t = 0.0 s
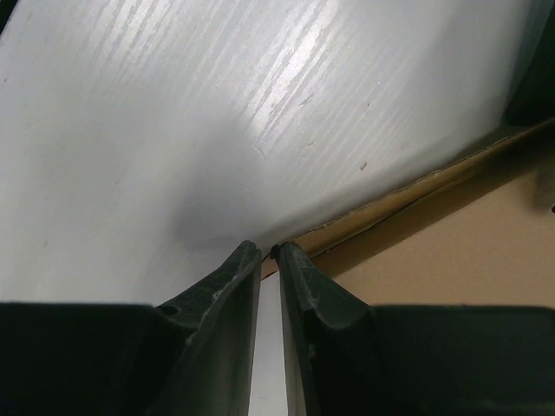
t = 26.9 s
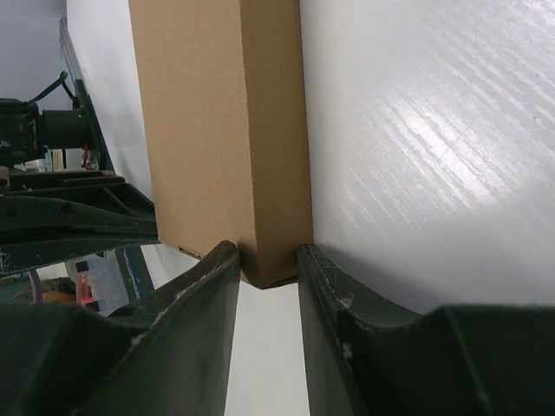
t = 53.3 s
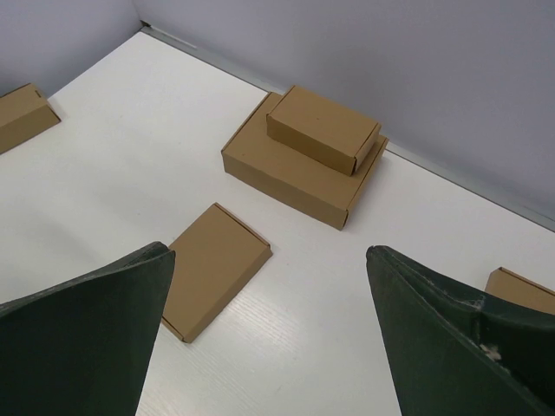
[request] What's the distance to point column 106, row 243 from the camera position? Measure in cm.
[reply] 61.7 centimetres
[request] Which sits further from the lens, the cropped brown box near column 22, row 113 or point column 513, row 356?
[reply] The cropped brown box near column 22, row 113
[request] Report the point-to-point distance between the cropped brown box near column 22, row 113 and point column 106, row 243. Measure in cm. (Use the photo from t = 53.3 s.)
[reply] 36.6 centimetres
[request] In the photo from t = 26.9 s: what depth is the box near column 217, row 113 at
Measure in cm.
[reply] 15.4 centimetres
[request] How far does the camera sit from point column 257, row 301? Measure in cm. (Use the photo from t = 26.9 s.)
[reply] 20.7 centimetres
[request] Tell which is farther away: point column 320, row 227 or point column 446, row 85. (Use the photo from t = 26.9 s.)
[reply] Point column 320, row 227
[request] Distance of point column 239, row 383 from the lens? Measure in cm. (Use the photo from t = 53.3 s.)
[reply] 50.3 centimetres
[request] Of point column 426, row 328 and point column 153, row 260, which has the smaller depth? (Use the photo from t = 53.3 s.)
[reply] Point column 426, row 328
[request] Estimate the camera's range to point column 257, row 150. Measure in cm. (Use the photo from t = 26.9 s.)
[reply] 13.8 centimetres
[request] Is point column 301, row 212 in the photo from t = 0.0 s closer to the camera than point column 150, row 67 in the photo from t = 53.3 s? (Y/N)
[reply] Y
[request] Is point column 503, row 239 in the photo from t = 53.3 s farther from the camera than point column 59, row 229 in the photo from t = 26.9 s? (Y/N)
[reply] Y
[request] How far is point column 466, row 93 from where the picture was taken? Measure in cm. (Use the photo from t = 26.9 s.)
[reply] 9.6 centimetres
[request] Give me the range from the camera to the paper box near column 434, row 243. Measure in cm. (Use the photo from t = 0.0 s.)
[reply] 15.4 centimetres
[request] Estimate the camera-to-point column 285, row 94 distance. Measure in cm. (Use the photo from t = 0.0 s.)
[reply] 14.2 centimetres
